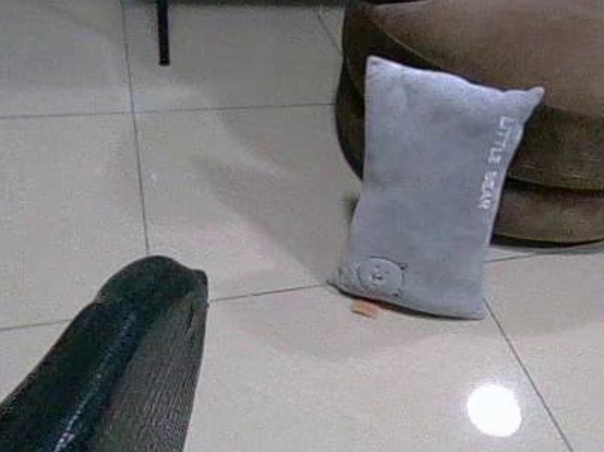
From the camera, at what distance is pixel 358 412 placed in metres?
0.874

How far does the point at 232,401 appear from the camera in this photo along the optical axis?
871mm

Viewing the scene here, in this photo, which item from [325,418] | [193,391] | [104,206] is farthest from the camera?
[104,206]

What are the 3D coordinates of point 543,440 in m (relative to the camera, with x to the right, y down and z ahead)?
(0.356, 0.318, 0.865)

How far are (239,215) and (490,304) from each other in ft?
1.576

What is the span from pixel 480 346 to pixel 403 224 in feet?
0.801

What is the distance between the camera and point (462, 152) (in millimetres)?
875

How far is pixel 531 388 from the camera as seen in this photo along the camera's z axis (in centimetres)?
92.3

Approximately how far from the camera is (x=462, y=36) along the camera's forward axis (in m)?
0.956

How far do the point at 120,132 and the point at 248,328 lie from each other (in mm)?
556

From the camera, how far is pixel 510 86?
35.54 inches

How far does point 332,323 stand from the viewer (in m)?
0.980

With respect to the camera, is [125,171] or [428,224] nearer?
[428,224]

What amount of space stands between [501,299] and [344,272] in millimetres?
289

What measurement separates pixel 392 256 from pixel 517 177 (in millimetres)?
265

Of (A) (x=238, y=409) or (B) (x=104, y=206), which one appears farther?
(B) (x=104, y=206)

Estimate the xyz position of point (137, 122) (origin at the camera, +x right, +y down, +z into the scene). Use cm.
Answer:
(-34.0, -21.6, 131.8)

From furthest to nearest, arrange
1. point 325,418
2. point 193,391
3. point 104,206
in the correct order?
point 104,206, point 325,418, point 193,391

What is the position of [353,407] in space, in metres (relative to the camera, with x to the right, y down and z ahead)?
(0.077, 0.264, 0.877)

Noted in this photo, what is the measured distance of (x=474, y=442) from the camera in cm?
85.4

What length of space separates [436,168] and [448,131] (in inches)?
2.28

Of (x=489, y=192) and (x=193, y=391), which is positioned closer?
(x=193, y=391)

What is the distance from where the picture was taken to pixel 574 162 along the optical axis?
37.80 inches
